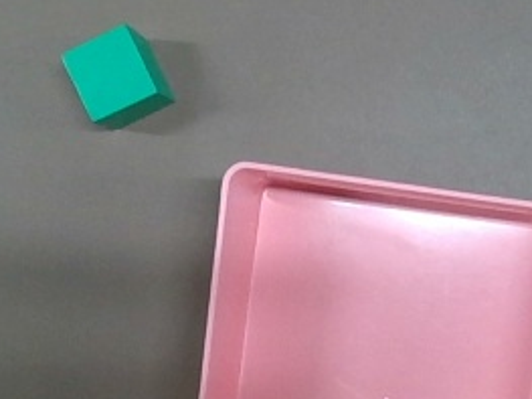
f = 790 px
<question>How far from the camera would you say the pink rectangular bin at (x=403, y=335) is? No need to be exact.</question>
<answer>In this image, the depth of the pink rectangular bin at (x=403, y=335) is roughly 59 centimeters.</answer>
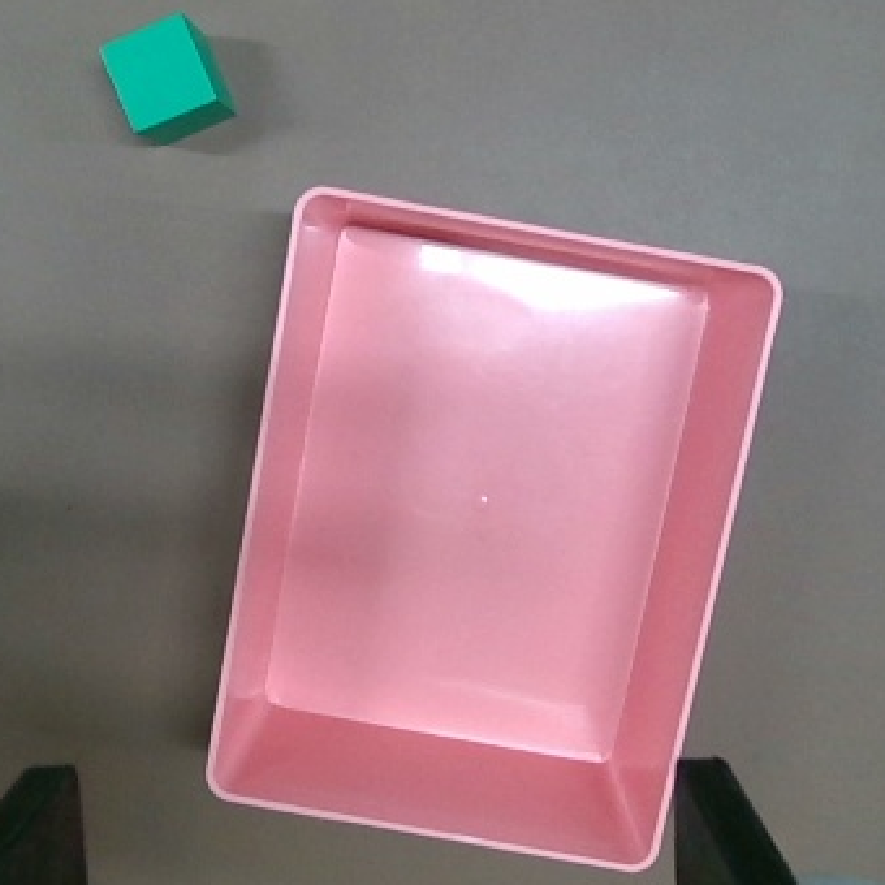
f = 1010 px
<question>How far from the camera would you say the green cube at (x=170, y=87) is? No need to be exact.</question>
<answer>In this image, the depth of the green cube at (x=170, y=87) is roughly 54 centimeters.</answer>
